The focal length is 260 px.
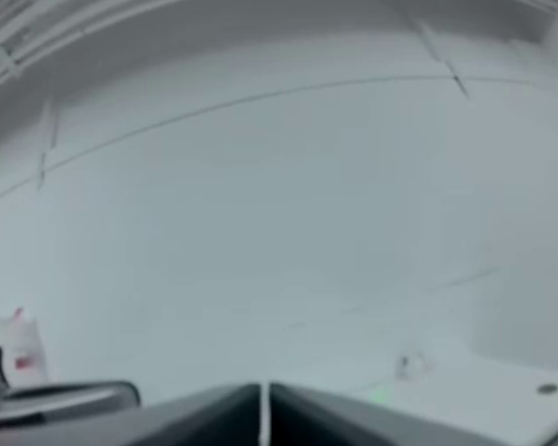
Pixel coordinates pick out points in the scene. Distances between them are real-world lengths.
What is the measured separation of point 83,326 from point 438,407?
158.8 centimetres

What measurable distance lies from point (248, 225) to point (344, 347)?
62.6cm

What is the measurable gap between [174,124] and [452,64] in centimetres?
161.3

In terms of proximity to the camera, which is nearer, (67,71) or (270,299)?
(270,299)

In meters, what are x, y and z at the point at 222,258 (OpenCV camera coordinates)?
(-0.230, 0.141, 1.023)

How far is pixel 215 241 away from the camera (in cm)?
104.3

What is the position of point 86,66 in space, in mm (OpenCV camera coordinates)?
(-1304, -1148, 1426)

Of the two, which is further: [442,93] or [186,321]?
[442,93]

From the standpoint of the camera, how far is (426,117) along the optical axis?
46.91 inches

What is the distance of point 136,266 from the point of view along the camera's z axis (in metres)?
1.019

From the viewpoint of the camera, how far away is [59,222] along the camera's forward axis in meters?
1.089

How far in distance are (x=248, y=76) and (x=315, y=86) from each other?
352 mm

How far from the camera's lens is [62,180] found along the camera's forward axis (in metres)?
1.153

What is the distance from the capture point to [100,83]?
4.475ft

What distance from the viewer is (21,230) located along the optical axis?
42.82 inches

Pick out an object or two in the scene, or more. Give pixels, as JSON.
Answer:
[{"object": "table", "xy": [498, 402]}]

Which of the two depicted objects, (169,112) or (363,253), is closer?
(363,253)

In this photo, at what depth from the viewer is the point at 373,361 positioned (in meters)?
0.904
